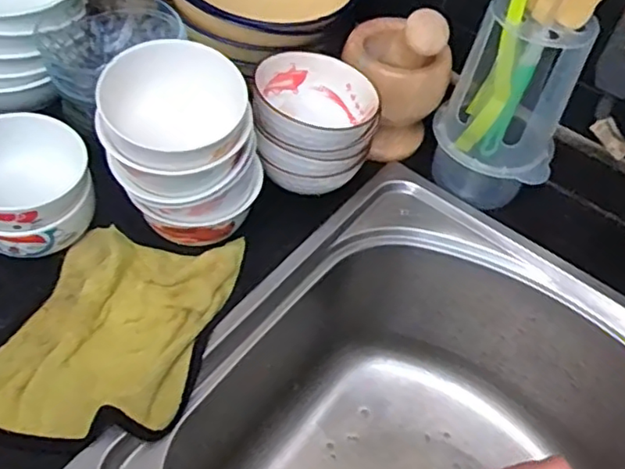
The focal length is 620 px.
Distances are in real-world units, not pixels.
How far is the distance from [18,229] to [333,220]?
268 millimetres

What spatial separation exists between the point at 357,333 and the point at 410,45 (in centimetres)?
29.2

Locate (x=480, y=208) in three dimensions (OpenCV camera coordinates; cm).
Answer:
(16.9, -2.6, 62.7)

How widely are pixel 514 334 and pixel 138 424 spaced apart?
0.38 m

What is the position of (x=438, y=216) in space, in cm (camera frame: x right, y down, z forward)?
(12.3, -1.8, 60.8)

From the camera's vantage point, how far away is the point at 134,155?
17.20 inches

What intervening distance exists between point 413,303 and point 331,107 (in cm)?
21.7

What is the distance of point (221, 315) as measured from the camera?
50.0 cm

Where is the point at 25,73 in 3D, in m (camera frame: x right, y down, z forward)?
(-0.267, -0.150, 0.569)

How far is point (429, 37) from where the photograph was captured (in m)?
0.53

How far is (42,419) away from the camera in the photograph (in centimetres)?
43.2

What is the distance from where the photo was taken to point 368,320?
2.100 ft

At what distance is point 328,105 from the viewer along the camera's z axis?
1.889 feet

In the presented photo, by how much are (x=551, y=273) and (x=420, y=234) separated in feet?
0.43

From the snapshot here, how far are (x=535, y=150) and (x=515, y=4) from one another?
0.14m

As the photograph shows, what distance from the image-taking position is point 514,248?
0.61 metres

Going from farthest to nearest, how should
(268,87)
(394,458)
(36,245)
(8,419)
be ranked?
(394,458), (268,87), (36,245), (8,419)

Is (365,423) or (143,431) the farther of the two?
(365,423)

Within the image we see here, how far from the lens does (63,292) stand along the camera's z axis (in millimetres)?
498

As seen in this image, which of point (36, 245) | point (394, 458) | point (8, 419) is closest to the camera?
point (8, 419)

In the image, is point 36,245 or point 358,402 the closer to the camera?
point 36,245

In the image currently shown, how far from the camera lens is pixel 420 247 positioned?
0.59m

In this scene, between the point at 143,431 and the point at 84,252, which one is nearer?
the point at 143,431
